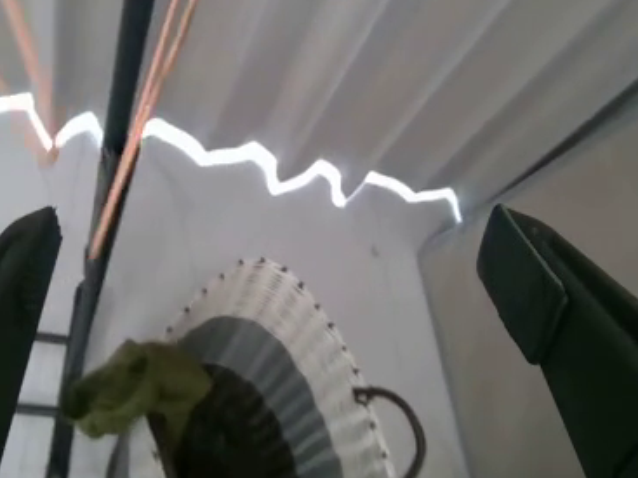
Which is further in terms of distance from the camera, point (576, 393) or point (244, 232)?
point (244, 232)

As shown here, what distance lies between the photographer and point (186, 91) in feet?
4.133

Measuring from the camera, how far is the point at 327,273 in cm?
143.8

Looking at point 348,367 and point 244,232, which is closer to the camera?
point 348,367

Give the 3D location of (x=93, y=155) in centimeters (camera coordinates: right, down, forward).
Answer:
(-54.8, -20.4, 130.0)

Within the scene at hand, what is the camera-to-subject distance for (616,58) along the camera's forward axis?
1.257 meters

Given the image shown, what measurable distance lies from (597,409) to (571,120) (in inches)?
54.75

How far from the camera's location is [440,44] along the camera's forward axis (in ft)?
3.900

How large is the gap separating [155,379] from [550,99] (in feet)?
3.737

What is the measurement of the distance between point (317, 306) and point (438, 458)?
2.240 ft

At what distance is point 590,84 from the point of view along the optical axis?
131.5 cm

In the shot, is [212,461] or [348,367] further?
[212,461]

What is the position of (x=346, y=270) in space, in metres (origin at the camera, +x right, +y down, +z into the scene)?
(0.066, 0.080, 1.471)

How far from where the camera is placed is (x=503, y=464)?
4.144 feet

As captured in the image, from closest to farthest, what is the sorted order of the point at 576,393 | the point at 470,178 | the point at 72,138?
the point at 576,393, the point at 72,138, the point at 470,178

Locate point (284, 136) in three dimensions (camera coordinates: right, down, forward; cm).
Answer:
(-9.1, -26.0, 142.6)

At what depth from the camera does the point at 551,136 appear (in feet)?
4.788

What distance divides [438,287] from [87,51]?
3.361 ft

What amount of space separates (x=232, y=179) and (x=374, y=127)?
38.0 centimetres

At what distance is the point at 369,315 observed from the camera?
1435 mm

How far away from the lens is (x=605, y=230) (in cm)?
117.0

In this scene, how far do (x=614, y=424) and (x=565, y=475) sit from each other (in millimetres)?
1141

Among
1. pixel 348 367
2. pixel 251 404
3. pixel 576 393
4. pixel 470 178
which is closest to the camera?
pixel 576 393
